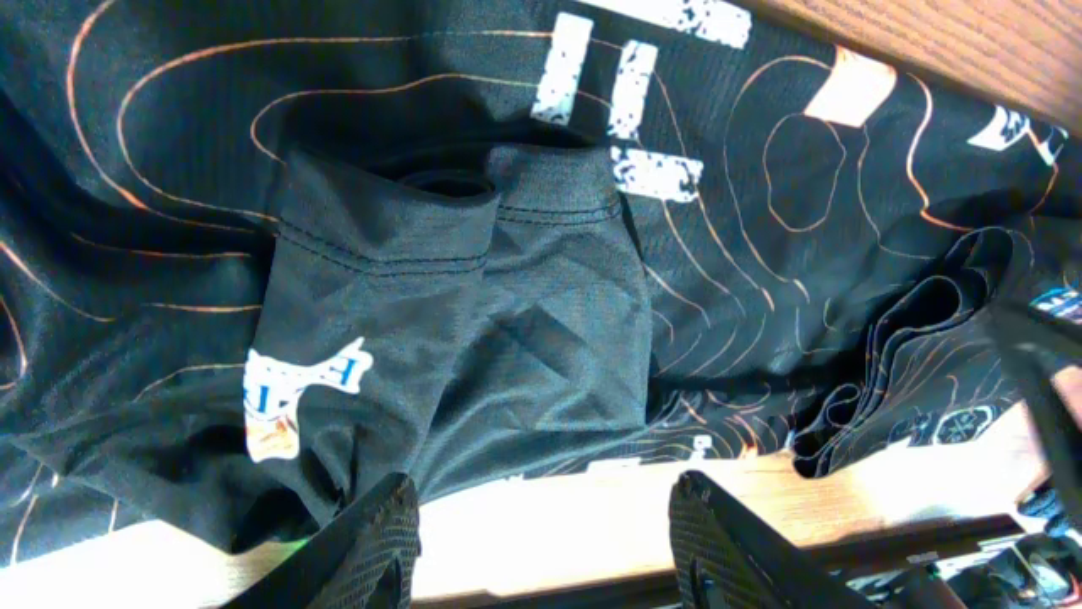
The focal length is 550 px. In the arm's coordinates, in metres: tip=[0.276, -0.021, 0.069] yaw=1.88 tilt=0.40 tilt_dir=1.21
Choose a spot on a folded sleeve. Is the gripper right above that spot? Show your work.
Folded sleeve: at (459, 288)
Going straight down, the gripper lands at: (468, 297)
Gap right in the picture ≈ -0.002 m
Gap up in the picture ≈ 0.004 m
Picture right, in the arm's axes = (cos(yaw), sin(yaw)) = (cos(1.88), sin(1.88)) = (-0.304, 0.953)
Picture up, in the arm's axes = (-sin(yaw), cos(yaw)) = (-0.953, -0.304)
Move = gap right × picture right + gap up × picture up = -0.002 × (-0.304, 0.953) + 0.004 × (-0.953, -0.304) = (-0.003, -0.003) m
New position = tip + move = (0.276, -0.021) + (-0.003, -0.003) = (0.273, -0.024) m
Length of the move = √((-0.003)² + (-0.003)²) = 0.004 m
Lined up (within 0.02 m)? 0.004 < 0.02, so yes
